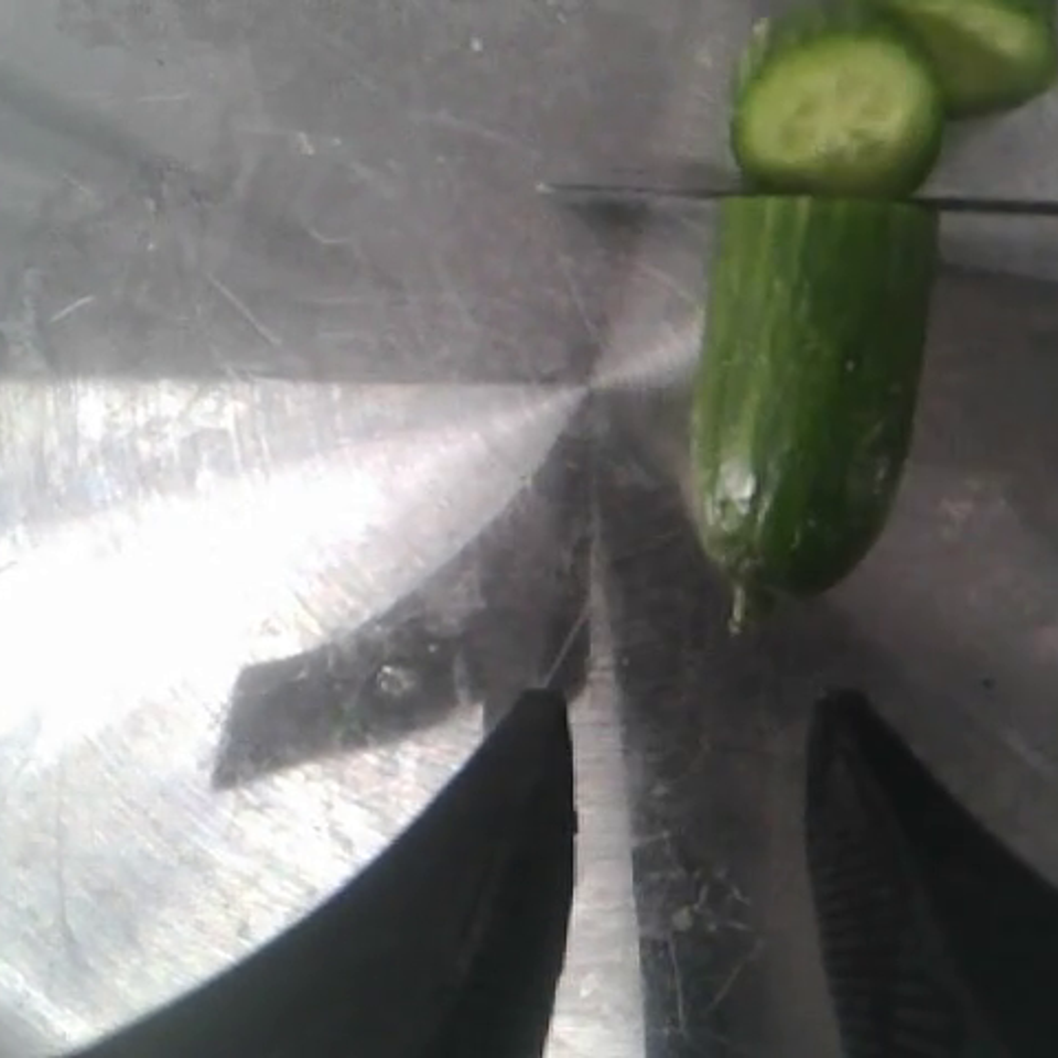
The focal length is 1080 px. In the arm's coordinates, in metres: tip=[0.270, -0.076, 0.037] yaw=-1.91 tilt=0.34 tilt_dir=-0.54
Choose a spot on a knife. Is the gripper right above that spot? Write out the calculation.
Knife: pixel (576, 192)
Going straight down, the gripper lands at: (681, 726)
Gap right in the picture ≈ -0.013 m
Gap up in the picture ≈ 0.067 m
Picture right, in the arm's axes = (cos(yaw), sin(yaw)) = (cos(-1.91), sin(-1.91)) = (-0.333, -0.943)
Picture up, in the arm's axes = (-sin(yaw), cos(yaw)) = (0.943, -0.333)
Move = gap right · picture right + gap up · picture up = -0.013 · (-0.333, -0.943) + 0.067 · (0.943, -0.333) = (0.068, -0.010) m
New position = tip + move = (0.270, -0.076) + (0.068, -0.010) = (0.338, -0.086) m
Length of the move = √(0.068² + (-0.010)²) = 0.069 m
Lined up (within 0.02 m)? 0.069 ≥ 0.02, so no
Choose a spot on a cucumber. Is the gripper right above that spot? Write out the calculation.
Cucumber: pixel (821, 281)
Going straight down, the gripper lands at: (681, 726)
Gap right in the picture ≈ 0.011 m
Gap up in the picture ≈ 0.052 m
Picture right, in the arm's axes = (cos(yaw), sin(yaw)) = (cos(-1.91), sin(-1.91)) = (-0.333, -0.943)
Picture up, in the arm's axes = (-sin(yaw), cos(yaw)) = (0.943, -0.333)
Move = gap right · picture right + gap up · picture up = 0.011 · (-0.333, -0.943) + 0.052 · (0.943, -0.333) = (0.045, -0.028) m
New position = tip + move = (0.270, -0.076) + (0.045, -0.028) = (0.315, -0.104) m
Length of the move = √(0.045² + (-0.028)²) = 0.053 m
Lined up (within 0.02 m)? 0.053 ≥ 0.02, so no
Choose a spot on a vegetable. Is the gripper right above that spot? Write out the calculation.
Vegetable: pixel (992, 49)
Going straight down, the gripper lands at: (681, 726)
Gap right in the picture ≈ 0.034 m
Gap up in the picture ≈ 0.079 m
Picture right, in the arm's axes = (cos(yaw), sin(yaw)) = (cos(-1.91), sin(-1.91)) = (-0.333, -0.943)
Picture up, in the arm's axes = (-sin(yaw), cos(yaw)) = (0.943, -0.333)
Move = gap right · picture right + gap up · picture up = 0.034 · (-0.333, -0.943) + 0.079 · (0.943, -0.333) = (0.063, -0.058) m
New position = tip + move = (0.270, -0.076) + (0.063, -0.058) = (0.333, -0.134) m
Length of the move = √(0.063² + (-0.058)²) = 0.086 m
Lined up (within 0.02 m)? 0.086 ≥ 0.02, so no
